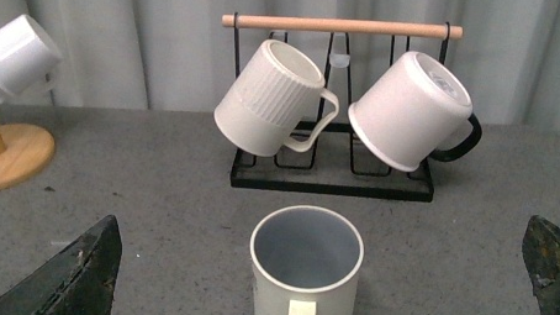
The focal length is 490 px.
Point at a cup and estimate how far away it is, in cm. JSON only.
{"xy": [307, 290], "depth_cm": 31.9}
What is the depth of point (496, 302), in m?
0.425
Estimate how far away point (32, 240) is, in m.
0.484
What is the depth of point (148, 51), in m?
0.678
